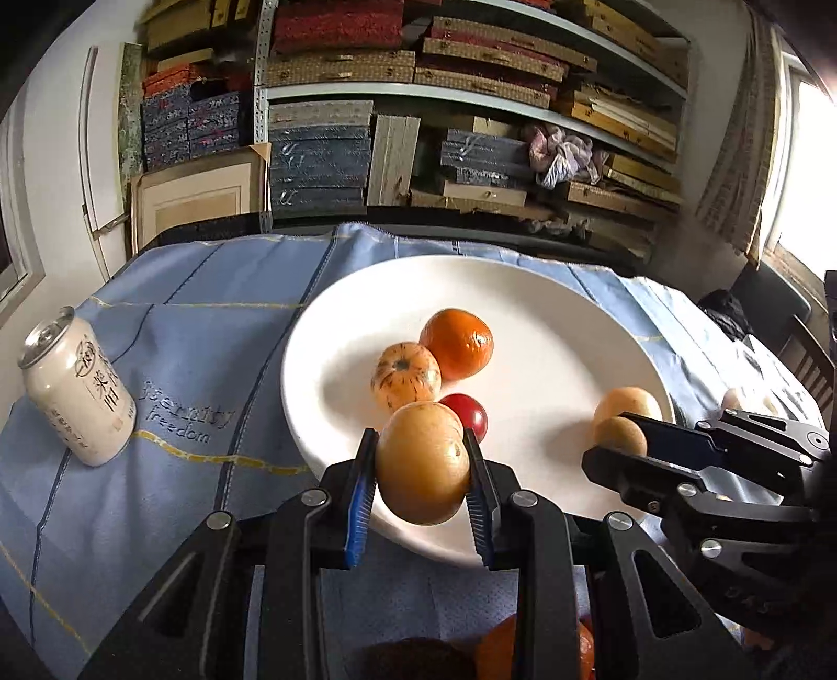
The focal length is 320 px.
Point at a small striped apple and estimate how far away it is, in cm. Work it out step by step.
Location: (406, 374)
Endpoints: (370, 388), (438, 364)
Size in pixels = √((438 - 370)² + (388 - 364)²) = 72 px
Real size ≈ 4.0 cm
Distance from the camera = focal length · real size / size in pixels = 320 · 4.0 / 72 = 17.8 cm
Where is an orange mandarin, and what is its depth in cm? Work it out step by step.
Location: (456, 343)
Endpoints: (438, 311), (477, 372)
Size in pixels = √((477 - 438)² + (372 - 311)²) = 72 px
Real size ≈ 4.4 cm
Distance from the camera = focal length · real size / size in pixels = 320 · 4.4 / 72 = 19.6 cm
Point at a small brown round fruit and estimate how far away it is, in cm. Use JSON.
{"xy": [620, 434], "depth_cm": 12.1}
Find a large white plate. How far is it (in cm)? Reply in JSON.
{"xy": [550, 293], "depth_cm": 27.2}
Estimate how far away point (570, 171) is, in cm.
100.1
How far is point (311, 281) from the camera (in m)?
0.305
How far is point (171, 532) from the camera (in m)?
0.112
